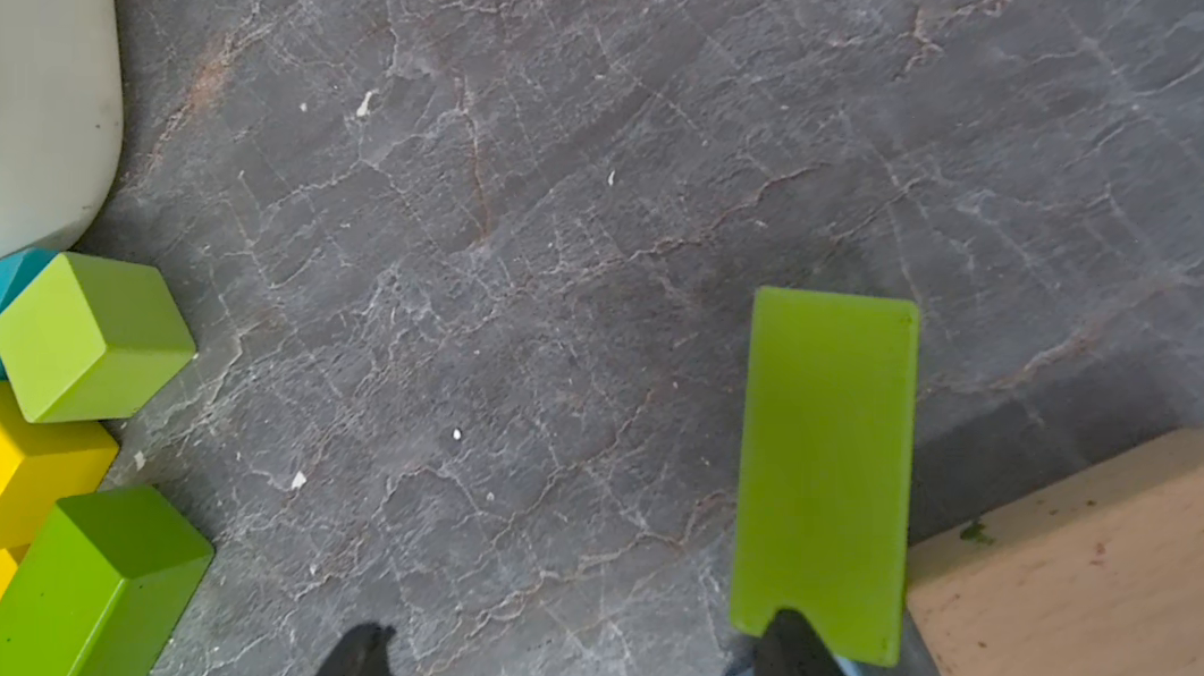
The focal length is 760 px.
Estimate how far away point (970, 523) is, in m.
0.149
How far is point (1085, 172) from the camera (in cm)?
15.7
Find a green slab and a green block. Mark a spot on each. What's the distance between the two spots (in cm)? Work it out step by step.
Green slab: pixel (95, 335), depth ~ 18.9 cm
Green block: pixel (828, 410), depth ~ 13.8 cm
Offset across the image ~ 16.4 cm
Depth offset = 18.9 - 13.8 = 5.1 cm
Distance = sqrt(offset across the image**2 + depth offset**2) = sqrt(16.4**2 + 5.1**2) = 17.2 cm
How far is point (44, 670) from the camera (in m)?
0.182
